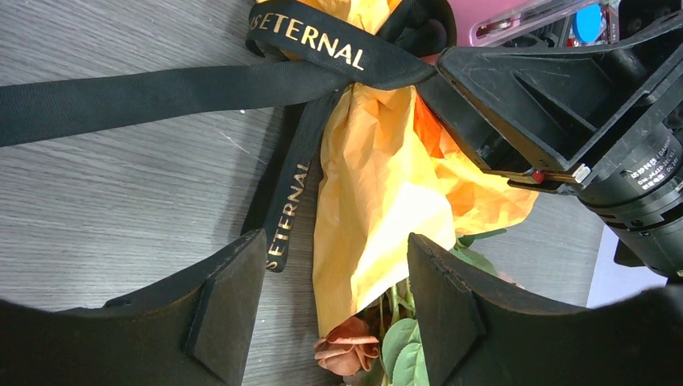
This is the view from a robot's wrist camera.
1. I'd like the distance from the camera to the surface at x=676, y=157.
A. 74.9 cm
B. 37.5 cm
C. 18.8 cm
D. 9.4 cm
C.
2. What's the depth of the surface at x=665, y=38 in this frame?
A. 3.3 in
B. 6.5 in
B.
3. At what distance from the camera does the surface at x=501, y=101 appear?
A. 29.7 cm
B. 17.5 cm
B.
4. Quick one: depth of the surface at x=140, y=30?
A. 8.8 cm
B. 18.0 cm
B.
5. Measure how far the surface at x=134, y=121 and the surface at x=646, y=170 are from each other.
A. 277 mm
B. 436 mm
A.
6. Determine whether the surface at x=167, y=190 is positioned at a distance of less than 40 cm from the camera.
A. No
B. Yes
B.
